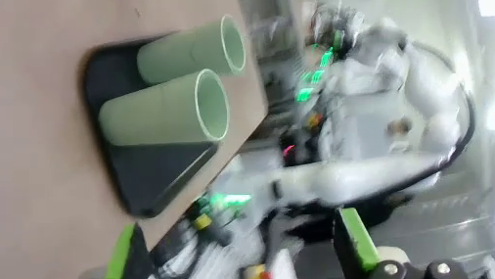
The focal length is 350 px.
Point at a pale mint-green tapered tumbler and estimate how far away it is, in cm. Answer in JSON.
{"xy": [212, 46], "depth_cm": 48.9}
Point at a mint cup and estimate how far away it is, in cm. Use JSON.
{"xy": [186, 109], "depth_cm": 38.7}
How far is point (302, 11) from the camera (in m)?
2.513
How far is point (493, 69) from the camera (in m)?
3.122
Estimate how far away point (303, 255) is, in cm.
400.1
